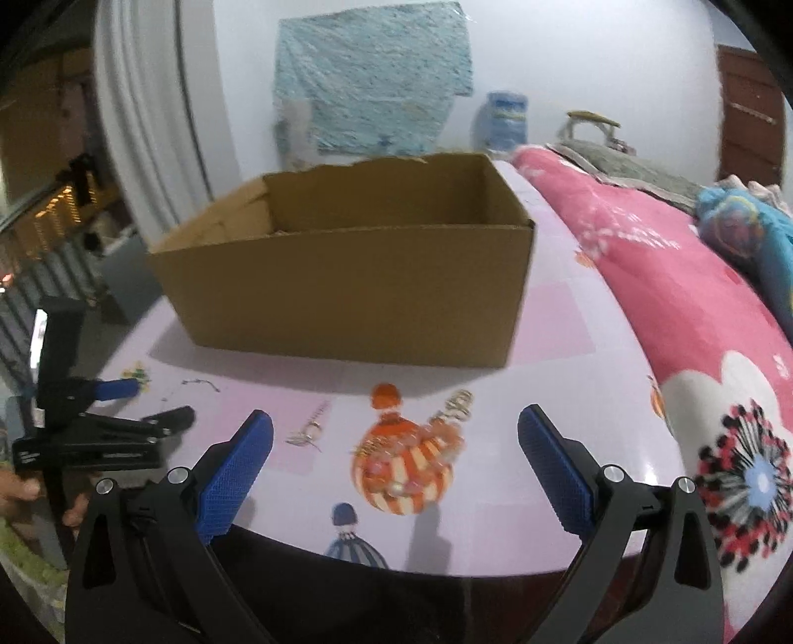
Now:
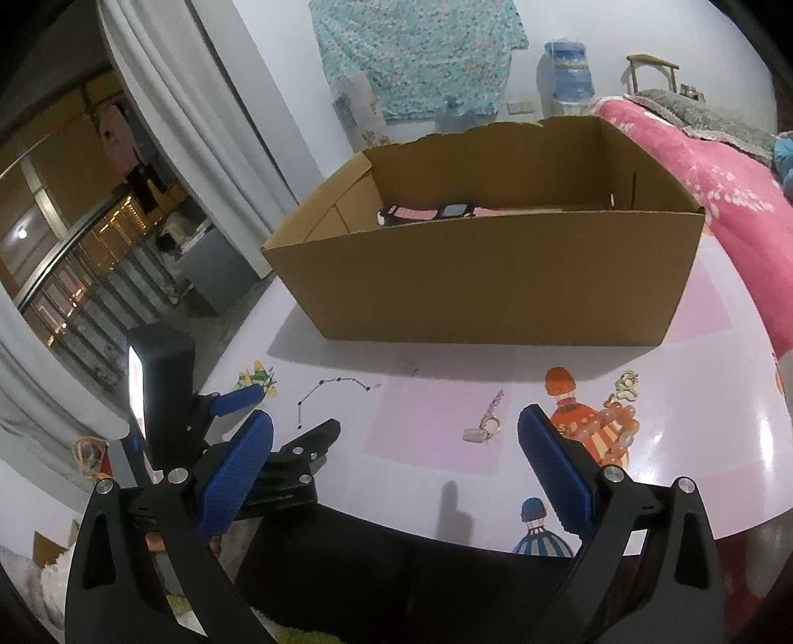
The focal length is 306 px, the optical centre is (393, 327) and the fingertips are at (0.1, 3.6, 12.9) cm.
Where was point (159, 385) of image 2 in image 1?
[51, 341]
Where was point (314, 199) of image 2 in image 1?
[203, 214]
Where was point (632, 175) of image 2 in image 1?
[495, 207]
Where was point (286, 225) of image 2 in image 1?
[173, 235]
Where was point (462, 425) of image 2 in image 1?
[288, 429]
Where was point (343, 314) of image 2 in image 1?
[211, 321]
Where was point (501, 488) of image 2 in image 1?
[314, 489]
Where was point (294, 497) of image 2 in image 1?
[140, 457]
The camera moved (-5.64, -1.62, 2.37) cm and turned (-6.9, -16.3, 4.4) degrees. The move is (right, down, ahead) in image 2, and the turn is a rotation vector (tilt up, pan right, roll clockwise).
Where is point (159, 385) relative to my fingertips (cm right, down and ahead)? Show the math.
Match in image 1: (51, 341)
Lens distortion: too large to triangulate
Estimated depth ~ 11.5 cm
Right of the camera ~ -11.4 cm
Down from the camera ~ 2.8 cm
From the fingertips = (right, down, depth) - fingertips = (-11.4, 2.8, 11.5) - (0.1, 3.6, 12.9) = (-11.5, -0.8, -1.4) cm
Between the fingers? no
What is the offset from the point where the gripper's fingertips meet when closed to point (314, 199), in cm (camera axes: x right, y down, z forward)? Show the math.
Match in image 1: (203, 214)
Lens distortion: too large to triangulate
Estimated depth ~ 27.2 cm
Right of the camera ~ -7.7 cm
Down from the camera ~ -12.5 cm
From the fingertips = (right, down, depth) - fingertips = (-7.7, -12.5, 27.2) - (0.1, 3.6, 12.9) = (-7.8, -16.1, 14.3) cm
Between the fingers? no
